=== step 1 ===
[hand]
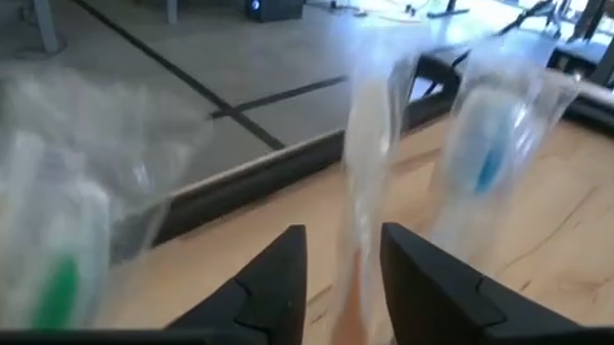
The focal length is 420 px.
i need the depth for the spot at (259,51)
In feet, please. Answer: 10.0 ft
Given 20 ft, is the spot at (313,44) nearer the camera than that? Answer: Yep
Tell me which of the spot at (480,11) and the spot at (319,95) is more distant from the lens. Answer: The spot at (480,11)
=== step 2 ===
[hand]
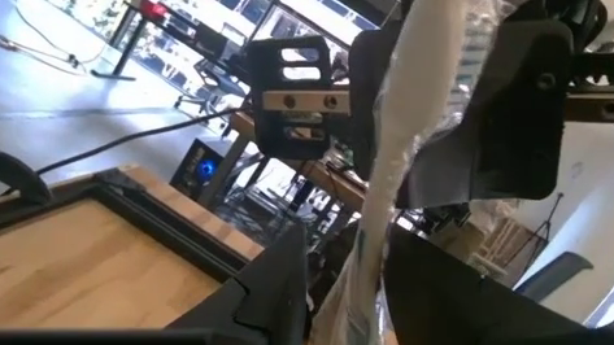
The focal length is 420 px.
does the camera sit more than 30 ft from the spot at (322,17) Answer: Nope
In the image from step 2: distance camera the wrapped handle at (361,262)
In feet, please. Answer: 0.3 ft
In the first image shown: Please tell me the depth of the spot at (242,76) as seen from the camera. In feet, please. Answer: 8.7 ft
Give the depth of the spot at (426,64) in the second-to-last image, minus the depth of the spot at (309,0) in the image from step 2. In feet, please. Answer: -12.8 ft
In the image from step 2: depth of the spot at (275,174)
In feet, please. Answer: 10.7 ft
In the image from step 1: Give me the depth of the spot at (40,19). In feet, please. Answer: 8.4 ft
